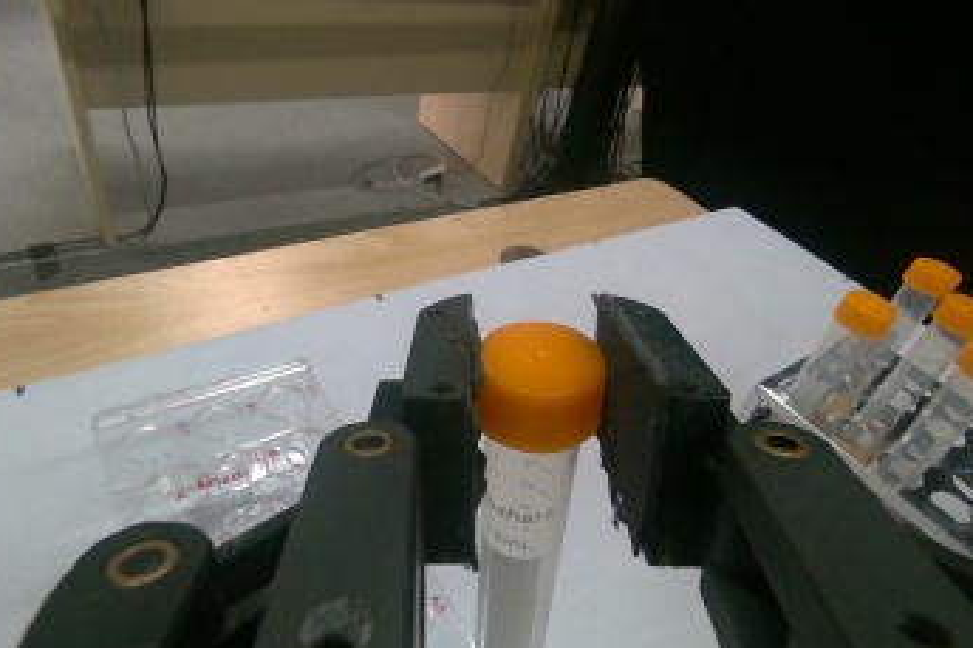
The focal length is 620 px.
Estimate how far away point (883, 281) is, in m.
1.07
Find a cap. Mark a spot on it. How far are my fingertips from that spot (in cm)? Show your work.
Where the fingertips would meet: at (524, 380), depth ≈ 11.4 cm
Cap: at (866, 315), depth ≈ 25.0 cm
Forward = object depth − fingertip depth = 25.0 − 11.4 = 13.6 cm
Right of the fingertips ≈ 15.2 cm
Down from the fingertips ≈ -1.7 cm
Straight-line distance = √(forward² + right² + down²) = √(13.6² + 15.2² + (-1.7)²) = 20.5 cm
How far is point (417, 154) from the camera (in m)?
2.12
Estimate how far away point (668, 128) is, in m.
1.44
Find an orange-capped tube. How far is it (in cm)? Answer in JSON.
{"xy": [541, 394], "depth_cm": 8.6}
